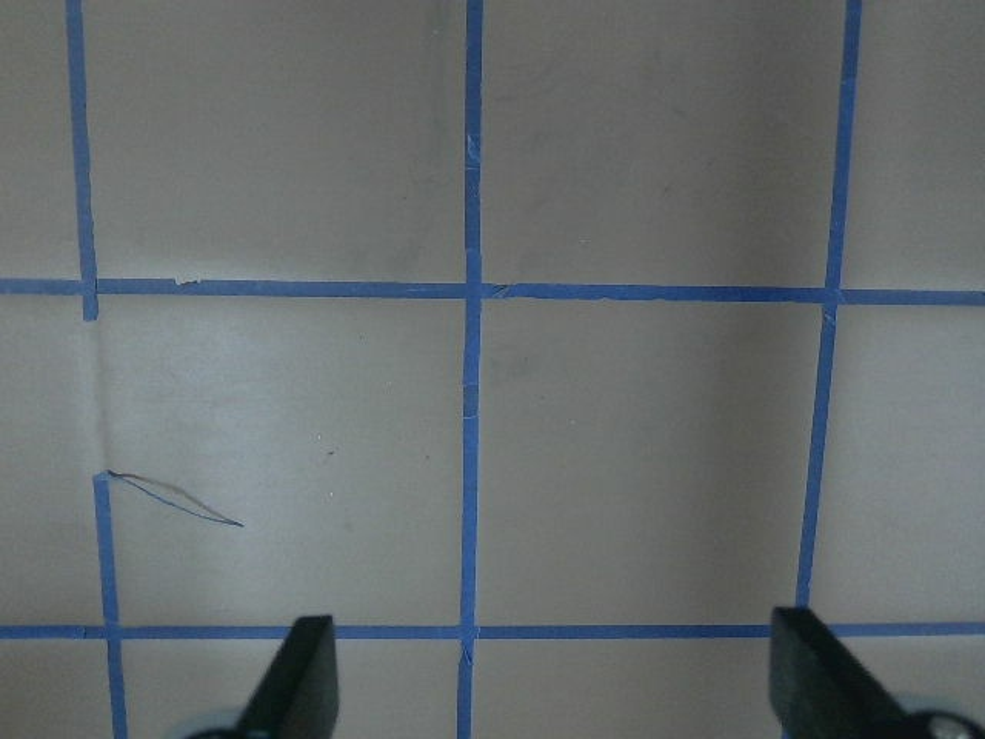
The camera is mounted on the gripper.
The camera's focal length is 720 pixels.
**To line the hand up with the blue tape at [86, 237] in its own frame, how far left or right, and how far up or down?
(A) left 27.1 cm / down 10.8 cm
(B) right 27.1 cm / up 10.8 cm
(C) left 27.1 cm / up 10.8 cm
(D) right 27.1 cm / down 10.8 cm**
C

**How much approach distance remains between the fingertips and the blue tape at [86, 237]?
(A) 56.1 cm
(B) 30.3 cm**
B

